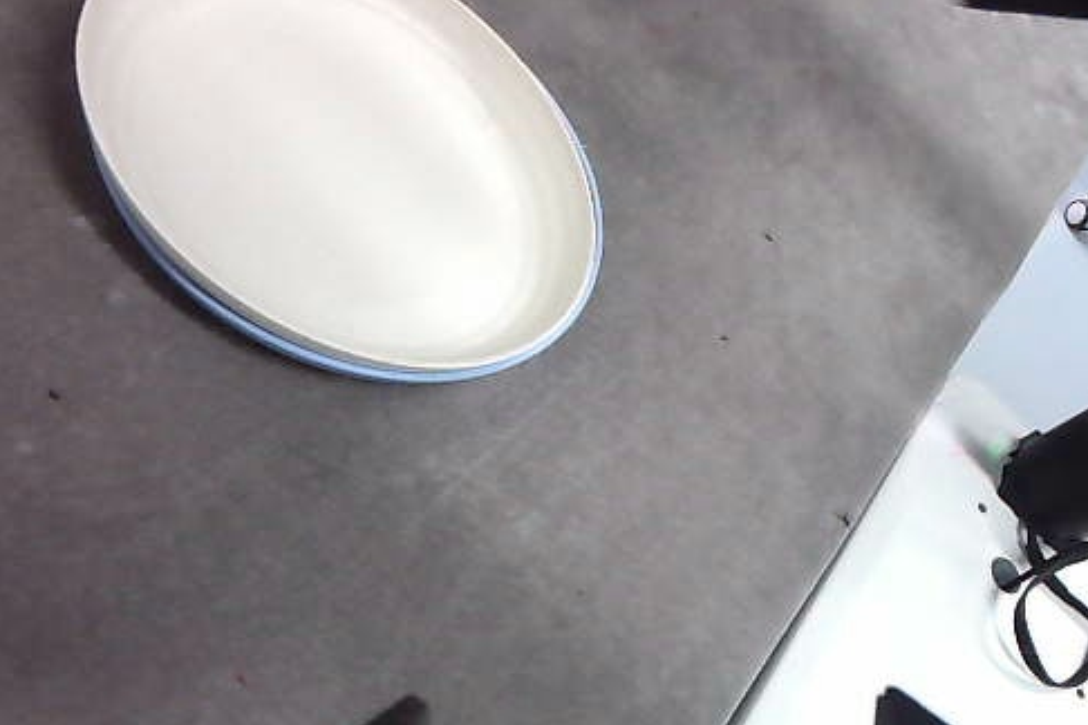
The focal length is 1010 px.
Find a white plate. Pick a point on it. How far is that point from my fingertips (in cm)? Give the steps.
Where the fingertips would meet: at (665, 722), depth ≈ 12.3 cm
White plate: at (330, 151), depth ≈ 41.9 cm
Forward = object depth - fingertip depth = 41.9 - 12.3 = 29.6 cm
Right of the fingertips ≈ -13.5 cm
Down from the fingertips ≈ -16.4 cm
Total distance = √(forward² + right² + down²) = √(29.6² + (-13.5)² + (-16.4)²) = 36.4 cm
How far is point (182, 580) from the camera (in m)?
0.327
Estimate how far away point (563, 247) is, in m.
0.451
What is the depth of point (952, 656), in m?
0.488
